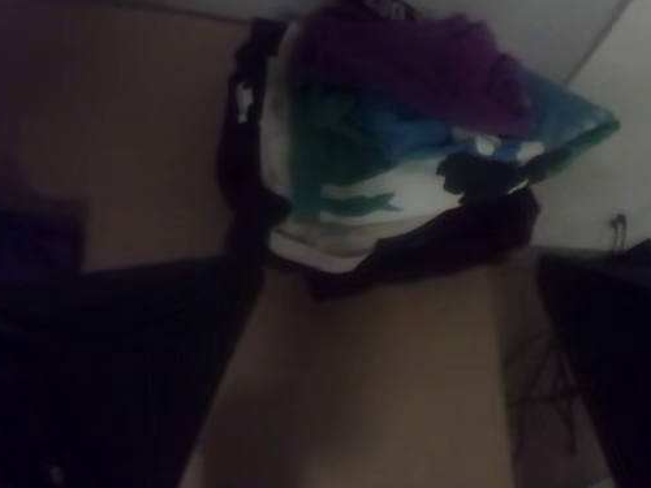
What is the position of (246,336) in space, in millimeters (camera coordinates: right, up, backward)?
(-75, -88, -414)

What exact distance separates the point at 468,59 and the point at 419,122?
0.076 metres

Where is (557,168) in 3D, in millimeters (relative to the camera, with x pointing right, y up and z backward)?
(205, 62, -355)

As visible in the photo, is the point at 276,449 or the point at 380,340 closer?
the point at 276,449

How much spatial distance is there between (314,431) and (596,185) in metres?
1.144

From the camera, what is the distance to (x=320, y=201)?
343 millimetres

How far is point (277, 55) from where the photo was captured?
1.314 feet

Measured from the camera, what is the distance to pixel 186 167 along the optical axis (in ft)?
1.572

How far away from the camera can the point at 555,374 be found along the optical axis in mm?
1370

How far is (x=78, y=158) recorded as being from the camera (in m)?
0.454

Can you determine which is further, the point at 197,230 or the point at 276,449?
the point at 197,230

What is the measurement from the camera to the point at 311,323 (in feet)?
1.416

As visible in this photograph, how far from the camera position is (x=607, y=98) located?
812mm

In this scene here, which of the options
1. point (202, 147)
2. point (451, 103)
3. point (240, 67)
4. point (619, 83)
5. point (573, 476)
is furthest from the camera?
point (573, 476)

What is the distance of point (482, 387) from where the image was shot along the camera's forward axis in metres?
0.428

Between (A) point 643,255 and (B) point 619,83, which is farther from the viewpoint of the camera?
(A) point 643,255

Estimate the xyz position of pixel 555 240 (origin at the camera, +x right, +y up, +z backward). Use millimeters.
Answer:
(812, -11, -1455)

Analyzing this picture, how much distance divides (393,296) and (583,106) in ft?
0.879

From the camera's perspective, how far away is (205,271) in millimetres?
82

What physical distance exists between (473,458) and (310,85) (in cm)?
37.7

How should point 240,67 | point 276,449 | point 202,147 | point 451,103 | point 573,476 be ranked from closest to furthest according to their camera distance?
point 451,103, point 276,449, point 240,67, point 202,147, point 573,476

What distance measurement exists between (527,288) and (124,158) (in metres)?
1.443

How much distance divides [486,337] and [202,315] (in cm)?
42.7
